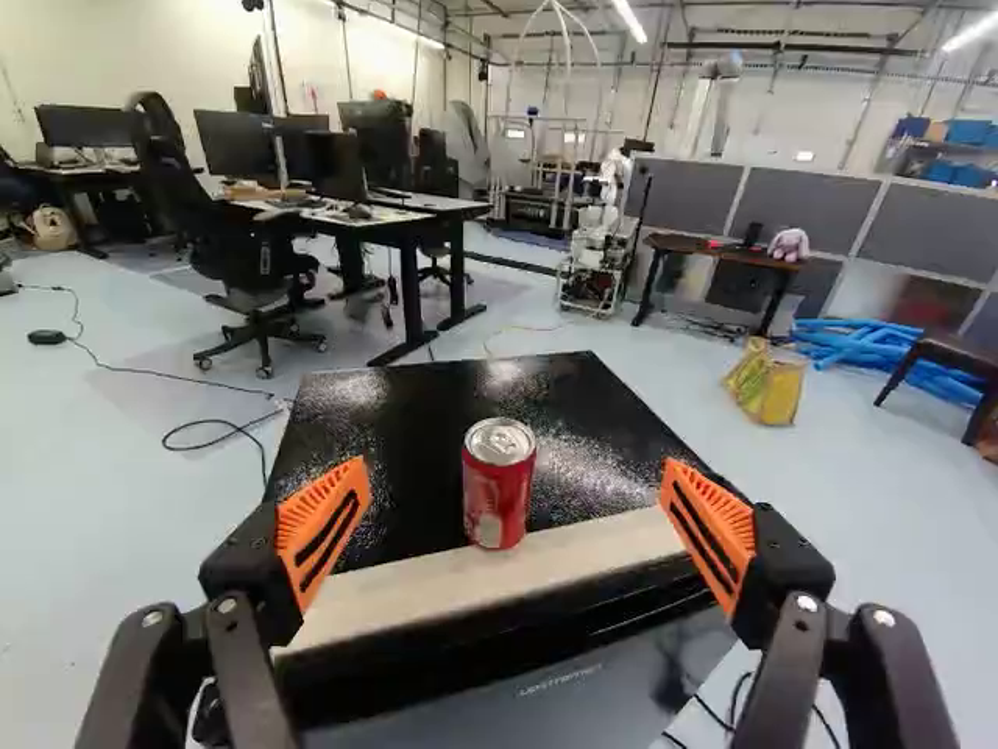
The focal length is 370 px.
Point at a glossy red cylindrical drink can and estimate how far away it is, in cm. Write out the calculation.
Pixel: (499, 489)
Edge pixels: (499, 417), (499, 550)
Size in pixels = 550 − 417 = 133 px
Actual size ≈ 11.0 cm
Depth = focal length × actual size ÷ size in pixels = 370 × 11.0 ÷ 133 = 30.6 cm
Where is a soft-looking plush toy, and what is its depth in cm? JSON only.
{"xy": [788, 244], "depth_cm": 244.4}
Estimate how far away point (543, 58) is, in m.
6.059
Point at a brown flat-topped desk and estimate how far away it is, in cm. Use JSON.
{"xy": [719, 250], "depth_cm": 260.7}
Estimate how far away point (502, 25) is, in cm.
613.3
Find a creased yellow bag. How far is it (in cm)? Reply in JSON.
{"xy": [767, 384], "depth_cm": 189.6}
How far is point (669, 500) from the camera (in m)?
0.173
